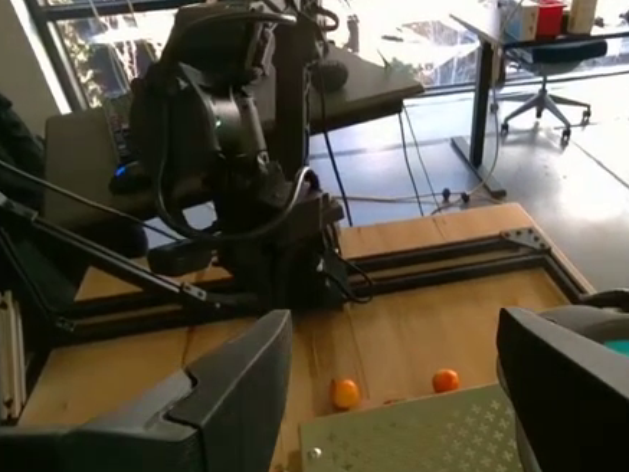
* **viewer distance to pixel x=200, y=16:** 0.4 meters
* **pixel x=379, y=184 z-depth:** 2.6 meters
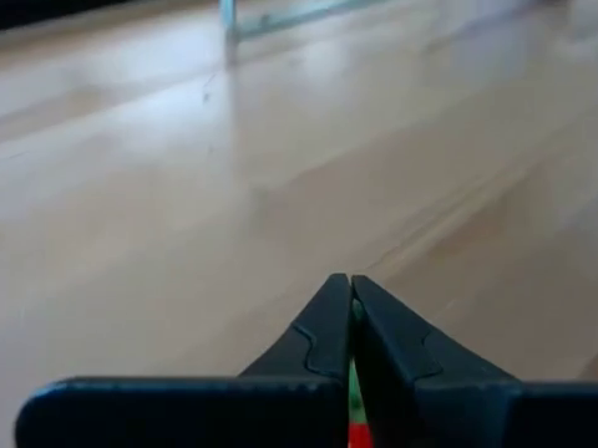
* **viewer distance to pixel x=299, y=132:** 0.2 meters
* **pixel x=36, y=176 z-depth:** 0.2 meters
